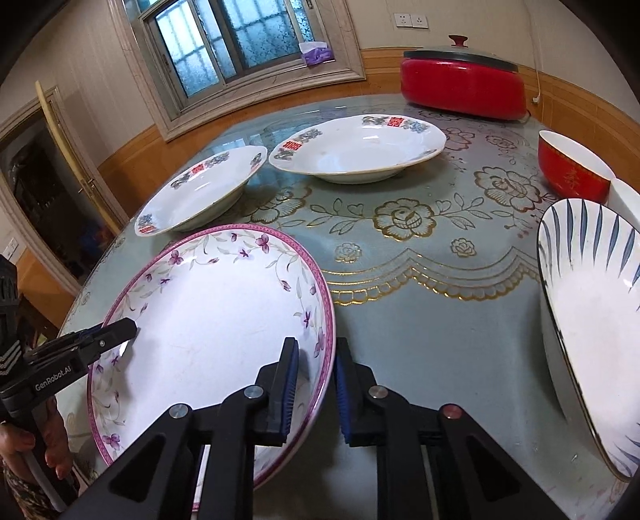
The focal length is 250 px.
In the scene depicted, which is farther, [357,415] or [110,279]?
[110,279]

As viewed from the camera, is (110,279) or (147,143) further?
(147,143)

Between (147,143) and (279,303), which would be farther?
(147,143)

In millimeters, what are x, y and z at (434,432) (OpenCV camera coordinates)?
(39, 50, 62)

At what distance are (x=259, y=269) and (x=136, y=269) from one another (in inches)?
8.59

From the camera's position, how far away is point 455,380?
0.369ft

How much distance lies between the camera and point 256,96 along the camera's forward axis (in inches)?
43.73

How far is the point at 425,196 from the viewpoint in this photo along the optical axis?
215mm

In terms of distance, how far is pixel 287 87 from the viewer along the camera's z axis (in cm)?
105.2

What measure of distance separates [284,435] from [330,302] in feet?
0.245

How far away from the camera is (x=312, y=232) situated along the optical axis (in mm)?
219

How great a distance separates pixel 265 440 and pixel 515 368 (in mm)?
140

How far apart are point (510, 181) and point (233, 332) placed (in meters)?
0.326

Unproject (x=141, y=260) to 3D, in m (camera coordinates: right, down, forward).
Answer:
(-0.246, -0.027, 0.285)

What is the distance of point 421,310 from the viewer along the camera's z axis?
14.6cm

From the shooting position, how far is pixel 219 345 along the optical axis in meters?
0.162

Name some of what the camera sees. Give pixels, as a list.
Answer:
- small bowl (572, 167)
- striped dish (591, 287)
- electric pot (464, 87)

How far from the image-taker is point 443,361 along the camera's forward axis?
0.122 meters
